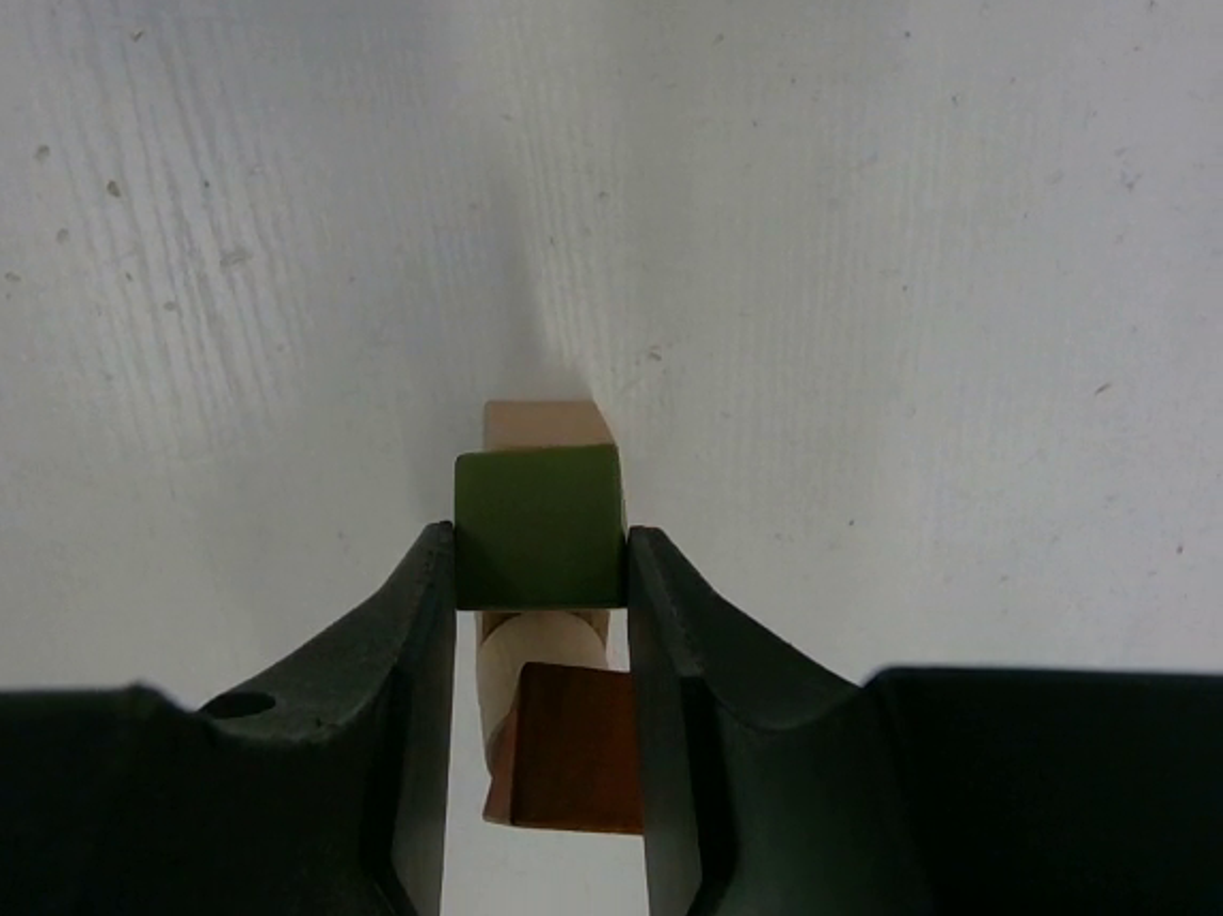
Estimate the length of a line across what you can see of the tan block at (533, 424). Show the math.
Real size ~ 3.0 cm
Edge pixels: (483, 424), (607, 424)
Apparent size = 607 - 483 = 124 px
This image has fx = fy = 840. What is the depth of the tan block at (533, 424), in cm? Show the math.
Depth = focal length * real size / apparent size = 840 * 3.0 / 124 = 20.3 cm
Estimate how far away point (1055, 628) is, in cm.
25.0
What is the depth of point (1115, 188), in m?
0.20
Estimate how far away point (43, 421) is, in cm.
20.1
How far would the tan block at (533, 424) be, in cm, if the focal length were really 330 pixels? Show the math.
Depth = focal length * real size / apparent size = 330 * 3.0 / 124 = 8.0 cm
